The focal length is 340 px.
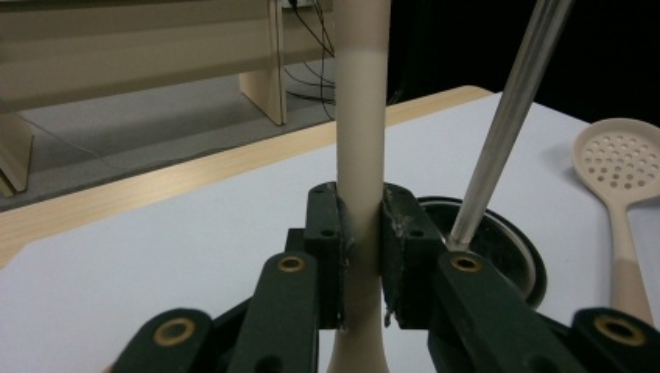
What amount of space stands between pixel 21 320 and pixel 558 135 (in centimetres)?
61.3

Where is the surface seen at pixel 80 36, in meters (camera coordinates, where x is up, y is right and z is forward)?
(0.497, -0.823, 1.109)

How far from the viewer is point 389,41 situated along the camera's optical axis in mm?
1388

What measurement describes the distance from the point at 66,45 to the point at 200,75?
43.9 cm

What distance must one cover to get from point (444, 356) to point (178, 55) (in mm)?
1475

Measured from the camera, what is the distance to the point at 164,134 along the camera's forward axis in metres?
1.611

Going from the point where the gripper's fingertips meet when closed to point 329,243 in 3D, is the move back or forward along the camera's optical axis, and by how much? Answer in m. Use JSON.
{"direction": "back", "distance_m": 0.037}

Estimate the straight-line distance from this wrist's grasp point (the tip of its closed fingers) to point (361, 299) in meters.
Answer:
0.031

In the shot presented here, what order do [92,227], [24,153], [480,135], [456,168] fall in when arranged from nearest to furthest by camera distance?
[92,227] → [456,168] → [480,135] → [24,153]

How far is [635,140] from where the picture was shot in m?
0.379

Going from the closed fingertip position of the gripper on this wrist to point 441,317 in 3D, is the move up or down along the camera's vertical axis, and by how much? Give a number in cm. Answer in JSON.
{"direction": "down", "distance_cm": 2.1}

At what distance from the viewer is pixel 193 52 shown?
1.322m

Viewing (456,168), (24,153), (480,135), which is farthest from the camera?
(24,153)

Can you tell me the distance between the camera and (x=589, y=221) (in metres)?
0.337

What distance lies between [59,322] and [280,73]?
1.476 meters

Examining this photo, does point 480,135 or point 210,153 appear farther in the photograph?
point 210,153

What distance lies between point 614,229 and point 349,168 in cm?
34.8

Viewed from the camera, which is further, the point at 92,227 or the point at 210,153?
the point at 210,153

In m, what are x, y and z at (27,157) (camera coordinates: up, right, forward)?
(0.117, -1.240, 1.378)

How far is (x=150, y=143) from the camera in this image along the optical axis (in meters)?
1.538

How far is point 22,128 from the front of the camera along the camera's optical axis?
1.453m

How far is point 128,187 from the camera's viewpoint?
14.61 inches

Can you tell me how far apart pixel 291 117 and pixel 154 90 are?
0.903 meters

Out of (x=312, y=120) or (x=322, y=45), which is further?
(x=312, y=120)

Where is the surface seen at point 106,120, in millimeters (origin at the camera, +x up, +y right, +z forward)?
(333, -1122, 1696)

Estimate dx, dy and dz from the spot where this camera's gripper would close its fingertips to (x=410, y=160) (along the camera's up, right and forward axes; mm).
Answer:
(38, 91, 306)

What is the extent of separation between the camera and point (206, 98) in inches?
76.71
